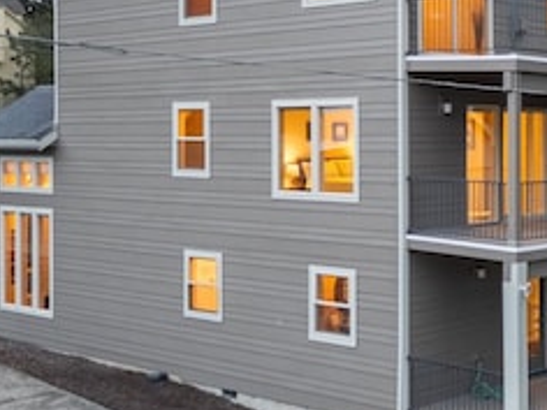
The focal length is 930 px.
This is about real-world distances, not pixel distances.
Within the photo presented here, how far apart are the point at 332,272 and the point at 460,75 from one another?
3.55 meters

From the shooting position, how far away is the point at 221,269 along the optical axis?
15.9 metres

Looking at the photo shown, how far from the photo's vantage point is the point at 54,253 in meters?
19.1

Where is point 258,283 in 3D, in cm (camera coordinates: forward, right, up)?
(1530, -20, -126)

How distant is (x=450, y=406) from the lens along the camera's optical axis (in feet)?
43.7

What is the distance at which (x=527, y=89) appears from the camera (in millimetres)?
12630

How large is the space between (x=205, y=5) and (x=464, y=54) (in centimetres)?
501

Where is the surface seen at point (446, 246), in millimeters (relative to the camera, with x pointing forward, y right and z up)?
(12703, 2385, -578)

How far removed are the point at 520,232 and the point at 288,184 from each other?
3896 millimetres

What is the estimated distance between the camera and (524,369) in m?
12.0

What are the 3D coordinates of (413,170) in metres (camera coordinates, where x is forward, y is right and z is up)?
(13.37, 2.04, 0.50)

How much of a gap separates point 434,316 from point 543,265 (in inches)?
72.7

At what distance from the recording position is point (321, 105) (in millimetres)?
14213

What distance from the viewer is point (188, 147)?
16489 mm

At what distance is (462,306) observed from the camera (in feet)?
46.2

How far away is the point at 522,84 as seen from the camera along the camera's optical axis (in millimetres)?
12547

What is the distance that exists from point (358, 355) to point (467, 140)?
12.0 feet
